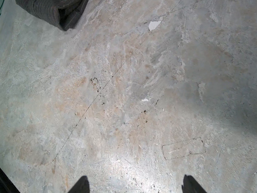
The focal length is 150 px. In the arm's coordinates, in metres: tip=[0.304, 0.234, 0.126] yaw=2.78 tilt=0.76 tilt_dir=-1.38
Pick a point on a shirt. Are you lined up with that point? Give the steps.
Shirt: at (55, 0)
Spot straight below the gripper: (171, 152)
Error right in the image: about -0.227 m
Error up in the image: about 0.281 m
Image right, in the arm's axes = (cos(yaw), sin(yaw)) = (cos(2.78), sin(2.78)) = (-0.935, 0.354)
Image up, in the arm's axes = (-sin(yaw), cos(yaw)) = (-0.354, -0.935)
Move = error right * image right + error up * image up = -0.227 * (-0.935, 0.354) + 0.281 * (-0.354, -0.935) = (0.113, -0.343) m
New position = tip + move = (0.304, 0.234) + (0.113, -0.343) = (0.417, -0.109) m
Distance to move = sqrt(0.113^2 + (-0.343)^2) = 0.361 m
Lined up (within 0.02 m)? 0.361 >= 0.02, so no
